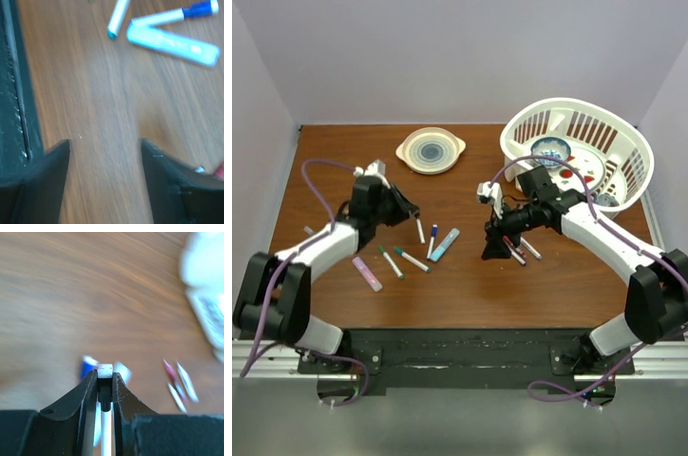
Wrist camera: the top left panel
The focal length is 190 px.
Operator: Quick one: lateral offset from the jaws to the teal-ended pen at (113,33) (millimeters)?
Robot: 10 right
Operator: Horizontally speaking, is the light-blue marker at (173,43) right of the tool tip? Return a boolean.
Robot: true
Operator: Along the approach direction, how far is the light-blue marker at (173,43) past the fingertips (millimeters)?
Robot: 150
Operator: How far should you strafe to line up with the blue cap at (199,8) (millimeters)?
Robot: 118 right
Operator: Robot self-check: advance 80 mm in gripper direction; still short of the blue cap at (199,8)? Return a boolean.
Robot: true
